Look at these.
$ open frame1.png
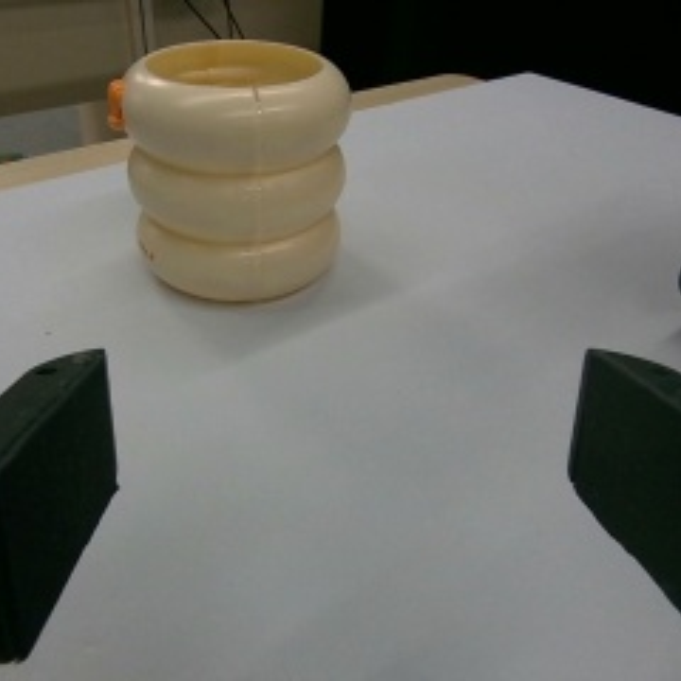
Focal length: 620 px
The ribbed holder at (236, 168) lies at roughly 25 cm from the camera.
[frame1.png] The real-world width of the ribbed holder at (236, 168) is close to 10 cm.
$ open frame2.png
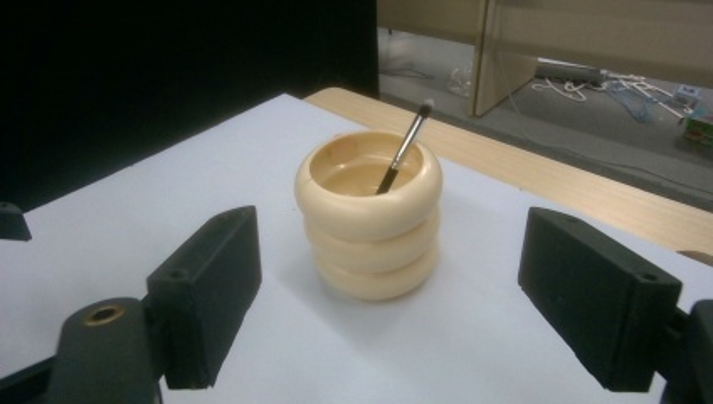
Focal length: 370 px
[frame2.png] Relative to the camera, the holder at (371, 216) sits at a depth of 22 cm.
